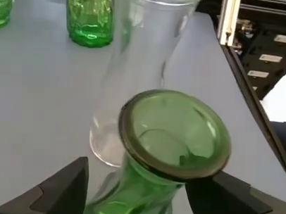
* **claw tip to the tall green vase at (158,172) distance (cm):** 3.6
